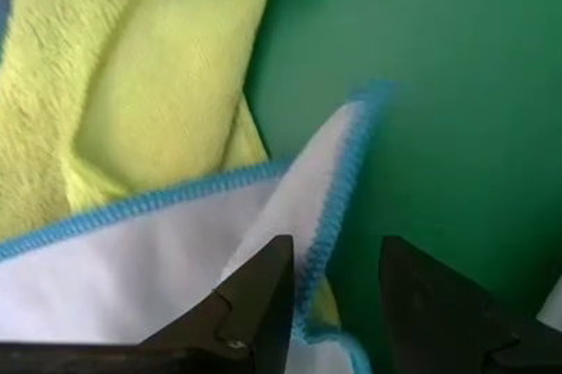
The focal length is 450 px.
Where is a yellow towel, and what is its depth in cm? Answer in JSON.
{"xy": [118, 120], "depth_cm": 14.2}
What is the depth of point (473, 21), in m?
0.145
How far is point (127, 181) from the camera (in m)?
0.142
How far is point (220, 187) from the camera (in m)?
0.141
